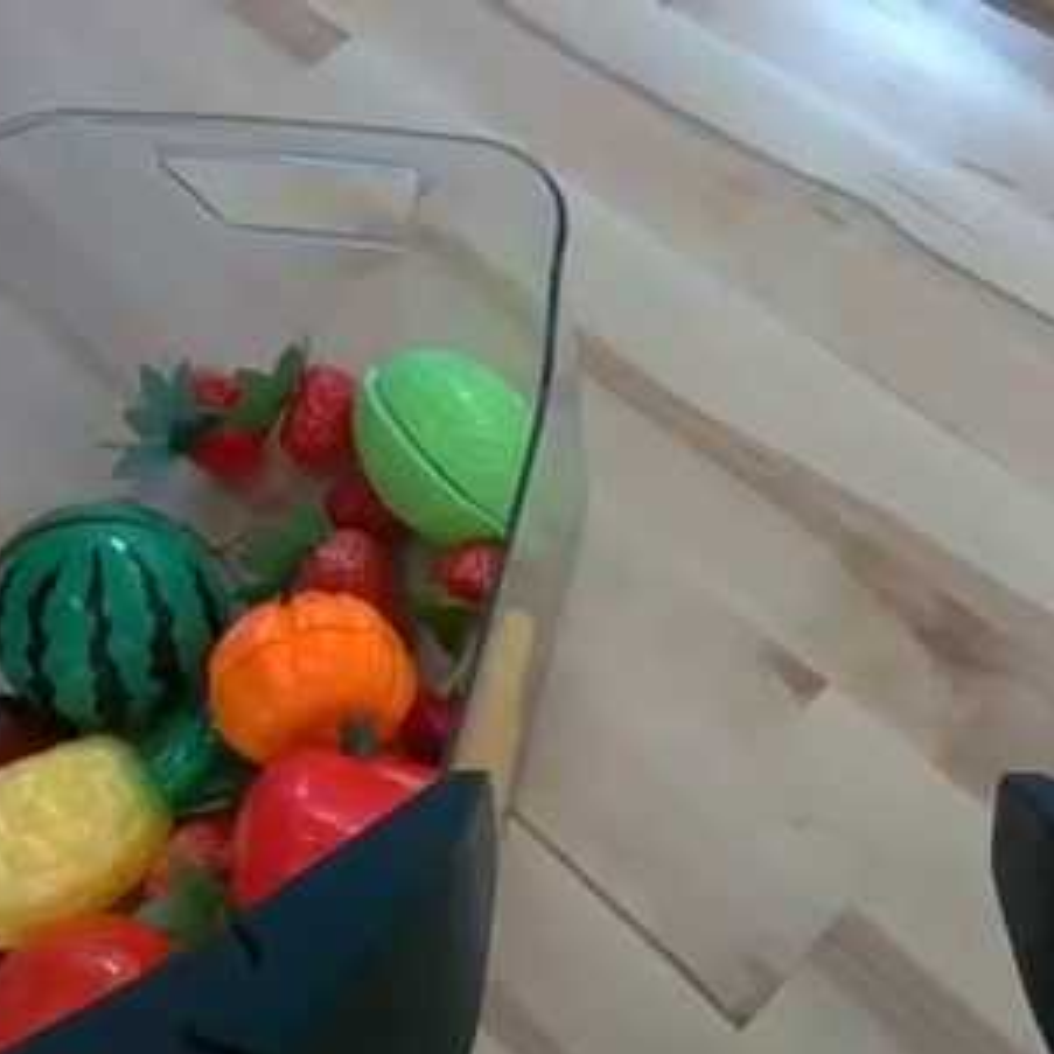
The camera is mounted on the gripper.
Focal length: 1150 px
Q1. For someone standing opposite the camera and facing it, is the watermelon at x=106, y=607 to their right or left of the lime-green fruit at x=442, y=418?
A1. Right.

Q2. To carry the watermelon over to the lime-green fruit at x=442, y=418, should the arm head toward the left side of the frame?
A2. No.

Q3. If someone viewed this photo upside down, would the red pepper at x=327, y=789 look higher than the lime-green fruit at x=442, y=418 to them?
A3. Yes.

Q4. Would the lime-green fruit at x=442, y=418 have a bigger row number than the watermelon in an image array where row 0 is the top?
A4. No.

